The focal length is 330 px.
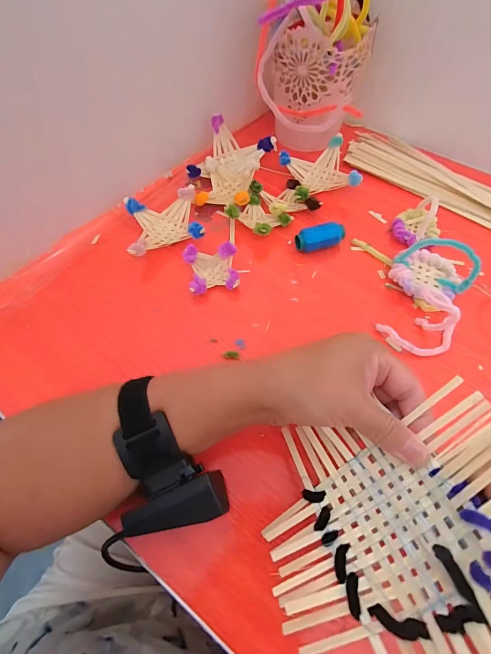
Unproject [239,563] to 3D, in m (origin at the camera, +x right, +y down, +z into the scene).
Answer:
(-0.004, 0.173, 0.241)

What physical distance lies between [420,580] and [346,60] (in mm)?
483

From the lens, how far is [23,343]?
1.060 ft

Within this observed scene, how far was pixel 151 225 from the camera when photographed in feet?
1.30

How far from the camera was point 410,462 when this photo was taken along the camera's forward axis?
20.6 cm

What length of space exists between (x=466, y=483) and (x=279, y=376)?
120 mm

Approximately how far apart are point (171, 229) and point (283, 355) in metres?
0.26

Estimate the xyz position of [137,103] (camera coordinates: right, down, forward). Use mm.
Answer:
(-148, -307, 450)

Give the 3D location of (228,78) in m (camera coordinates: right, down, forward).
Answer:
(-0.025, -0.367, 0.487)

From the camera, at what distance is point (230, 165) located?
18.20 inches

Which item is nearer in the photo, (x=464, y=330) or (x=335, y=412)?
(x=335, y=412)

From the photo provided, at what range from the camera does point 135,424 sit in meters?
0.22

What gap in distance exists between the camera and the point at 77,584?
15.40 inches

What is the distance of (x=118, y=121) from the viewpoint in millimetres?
443

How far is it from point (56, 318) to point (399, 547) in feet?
1.16

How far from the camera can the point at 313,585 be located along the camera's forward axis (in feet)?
0.65

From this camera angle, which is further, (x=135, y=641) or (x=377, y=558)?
(x=135, y=641)

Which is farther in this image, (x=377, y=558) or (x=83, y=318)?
(x=83, y=318)

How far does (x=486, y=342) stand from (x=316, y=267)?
18.6cm

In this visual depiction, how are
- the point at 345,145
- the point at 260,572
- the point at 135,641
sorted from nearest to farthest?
the point at 260,572 < the point at 135,641 < the point at 345,145

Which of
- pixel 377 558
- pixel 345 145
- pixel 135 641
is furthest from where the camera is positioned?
pixel 345 145

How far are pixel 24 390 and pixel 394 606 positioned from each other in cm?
32.8

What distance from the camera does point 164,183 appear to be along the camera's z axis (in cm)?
44.4
